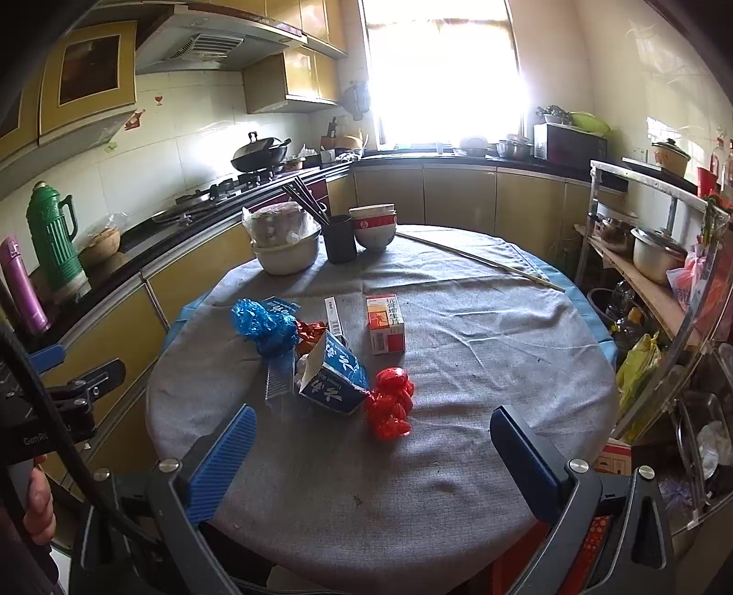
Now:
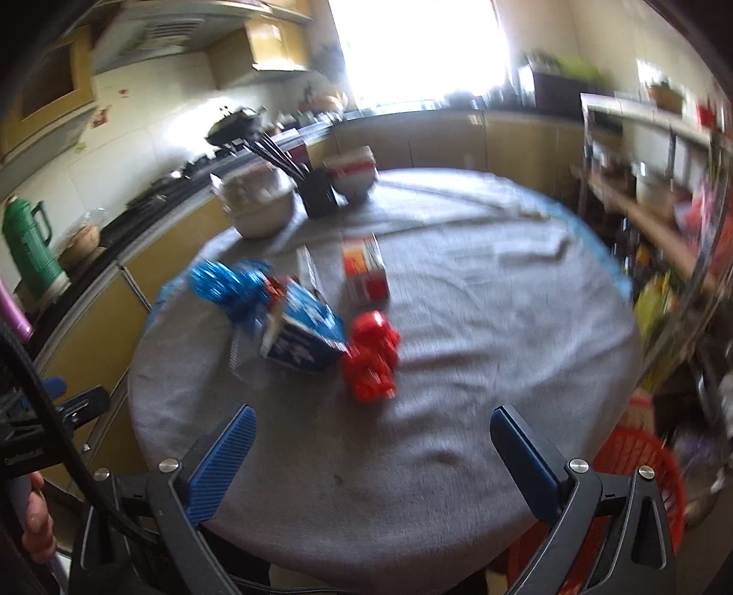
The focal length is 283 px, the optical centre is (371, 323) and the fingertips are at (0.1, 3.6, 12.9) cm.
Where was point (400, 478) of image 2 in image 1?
[409, 502]
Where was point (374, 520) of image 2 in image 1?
[386, 534]
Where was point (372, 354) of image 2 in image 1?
[393, 400]
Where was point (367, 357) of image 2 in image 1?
[389, 402]
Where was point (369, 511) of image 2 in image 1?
[382, 526]
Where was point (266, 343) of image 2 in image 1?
[300, 382]
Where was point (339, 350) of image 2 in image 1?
[364, 395]
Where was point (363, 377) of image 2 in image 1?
[385, 419]
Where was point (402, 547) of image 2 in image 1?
[409, 556]
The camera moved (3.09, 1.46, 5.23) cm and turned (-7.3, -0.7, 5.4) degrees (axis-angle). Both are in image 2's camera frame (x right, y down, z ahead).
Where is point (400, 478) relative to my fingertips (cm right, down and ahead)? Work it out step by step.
Match in image 1: (409, 502)
Lens distortion: too large to triangulate
Estimated depth ≈ 19.4 cm
Right of the camera ≈ 2.3 cm
Down from the camera ≈ 12.1 cm
Offset = (right, down, depth) - fingertips = (2.3, 12.1, 19.4) - (0.1, 3.6, 12.9) = (2.2, 8.5, 6.5) cm
Between the fingers? no
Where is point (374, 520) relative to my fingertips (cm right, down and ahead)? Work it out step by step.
Match in image 1: (386, 534)
Lens distortion: too large to triangulate
Estimated depth ≈ 17.3 cm
Right of the camera ≈ 0.3 cm
Down from the camera ≈ 14.7 cm
Offset = (right, down, depth) - fingertips = (0.3, 14.7, 17.3) - (0.1, 3.6, 12.9) = (0.2, 11.1, 4.4) cm
Between the fingers? no
